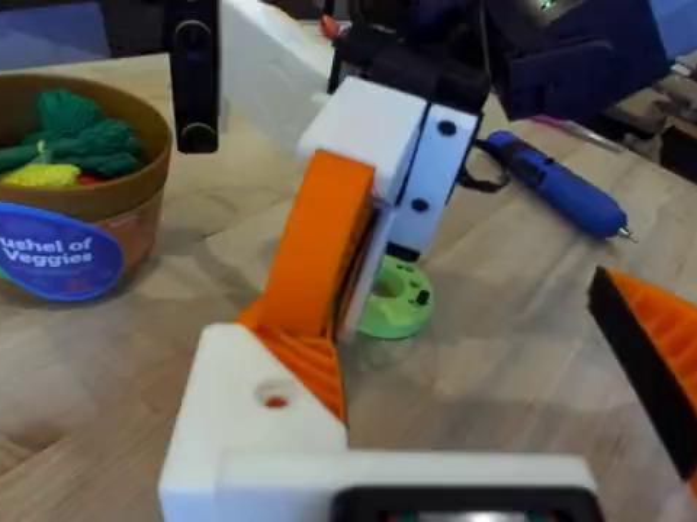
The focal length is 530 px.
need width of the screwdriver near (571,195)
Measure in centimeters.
Somewhere near 4 cm.
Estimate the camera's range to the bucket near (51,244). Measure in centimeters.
Estimated at 29 cm.
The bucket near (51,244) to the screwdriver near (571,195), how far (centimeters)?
Roughly 53 cm in a straight line.
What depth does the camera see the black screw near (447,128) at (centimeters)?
It's about 20 cm away.
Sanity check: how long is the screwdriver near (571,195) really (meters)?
My estimate is 0.22 m.
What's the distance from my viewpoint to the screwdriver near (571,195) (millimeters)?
610 mm, roughly.
